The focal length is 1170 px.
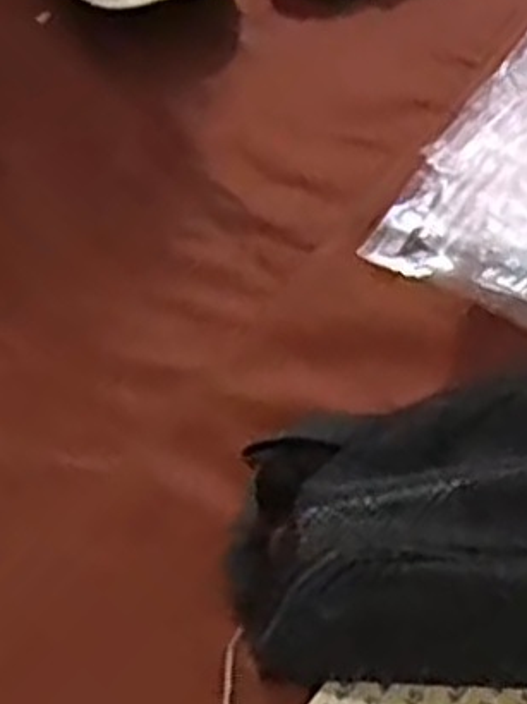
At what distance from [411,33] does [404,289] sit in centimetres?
21.8

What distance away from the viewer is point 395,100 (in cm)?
73.1

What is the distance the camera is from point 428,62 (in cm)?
75.2

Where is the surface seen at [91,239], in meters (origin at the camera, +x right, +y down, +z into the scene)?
(-0.100, -0.067, 0.697)

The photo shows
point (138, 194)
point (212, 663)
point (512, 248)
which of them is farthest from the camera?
point (138, 194)

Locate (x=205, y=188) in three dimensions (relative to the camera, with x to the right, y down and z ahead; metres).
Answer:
(-0.035, -0.099, 0.709)

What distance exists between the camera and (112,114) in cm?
74.8

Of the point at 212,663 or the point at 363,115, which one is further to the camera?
the point at 363,115

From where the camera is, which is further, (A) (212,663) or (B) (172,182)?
(B) (172,182)

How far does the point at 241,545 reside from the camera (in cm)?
56.8

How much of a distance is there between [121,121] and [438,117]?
0.659 feet

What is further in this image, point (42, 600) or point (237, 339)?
point (237, 339)

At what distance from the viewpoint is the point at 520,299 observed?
1.966ft

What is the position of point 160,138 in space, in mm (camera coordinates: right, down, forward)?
(-64, -134, 734)

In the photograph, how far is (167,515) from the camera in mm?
594

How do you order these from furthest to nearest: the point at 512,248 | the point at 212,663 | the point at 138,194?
the point at 138,194 > the point at 512,248 > the point at 212,663

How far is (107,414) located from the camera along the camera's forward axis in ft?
2.070

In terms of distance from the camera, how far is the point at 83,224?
0.706m

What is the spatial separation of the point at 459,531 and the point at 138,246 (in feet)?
0.910

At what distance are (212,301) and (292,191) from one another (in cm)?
8.9

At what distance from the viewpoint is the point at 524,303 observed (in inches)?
23.66

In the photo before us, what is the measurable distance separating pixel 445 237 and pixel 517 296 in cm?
5.5

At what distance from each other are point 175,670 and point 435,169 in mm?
306
